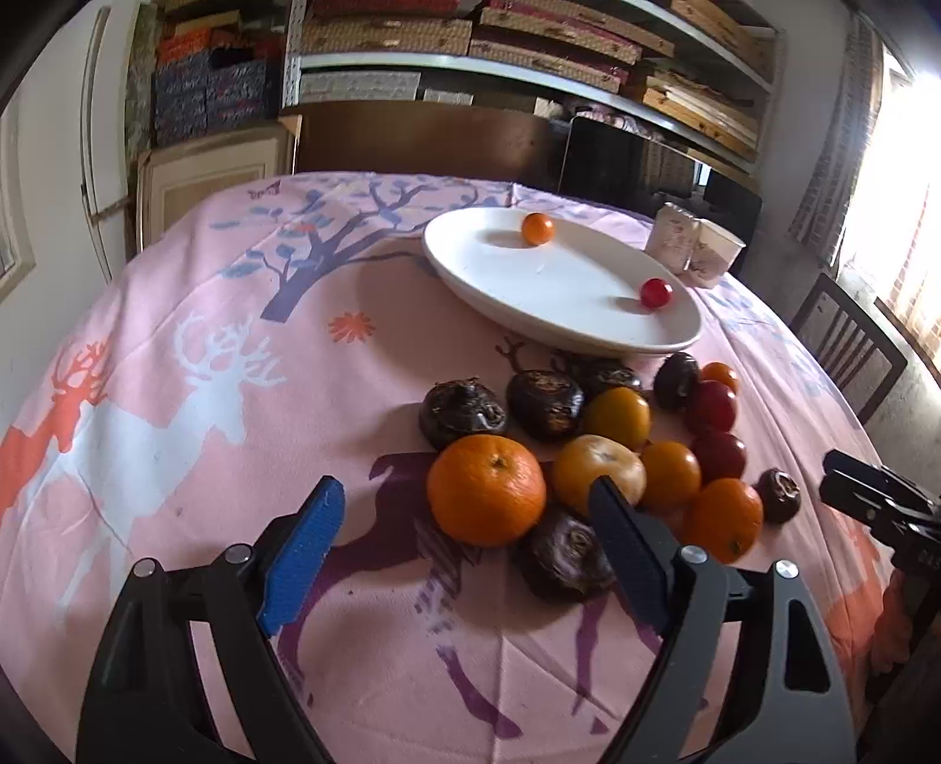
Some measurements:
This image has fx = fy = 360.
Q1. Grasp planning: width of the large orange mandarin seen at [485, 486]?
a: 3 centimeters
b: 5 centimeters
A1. b

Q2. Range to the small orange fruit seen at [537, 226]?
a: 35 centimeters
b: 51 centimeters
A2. a

